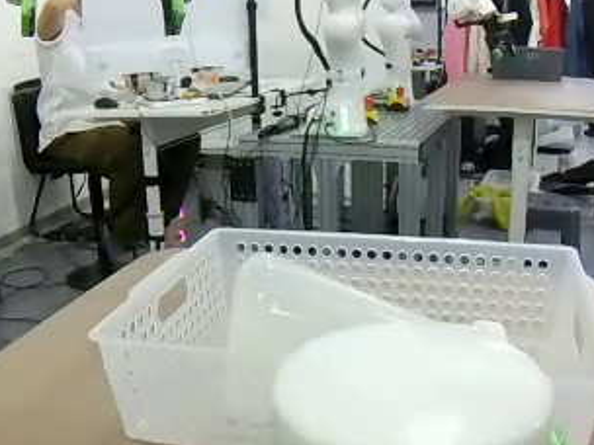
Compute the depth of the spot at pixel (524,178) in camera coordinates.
2.08 m
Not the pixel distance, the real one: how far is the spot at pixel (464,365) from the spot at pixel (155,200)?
2.45 m
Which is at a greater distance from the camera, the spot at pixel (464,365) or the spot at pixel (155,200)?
the spot at pixel (155,200)
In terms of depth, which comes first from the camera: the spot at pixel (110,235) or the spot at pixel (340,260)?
the spot at pixel (340,260)
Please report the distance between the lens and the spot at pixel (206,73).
2.88 m
